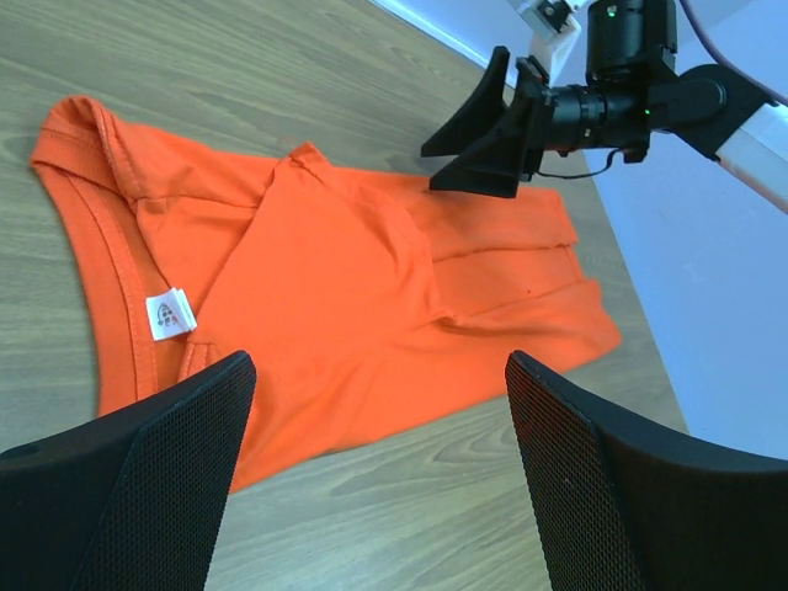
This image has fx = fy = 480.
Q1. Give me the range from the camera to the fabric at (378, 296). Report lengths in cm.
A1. 39cm

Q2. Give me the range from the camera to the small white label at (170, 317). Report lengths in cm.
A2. 27cm

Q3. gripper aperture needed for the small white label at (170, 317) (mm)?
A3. 24mm

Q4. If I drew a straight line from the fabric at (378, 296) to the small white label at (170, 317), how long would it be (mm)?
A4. 166mm

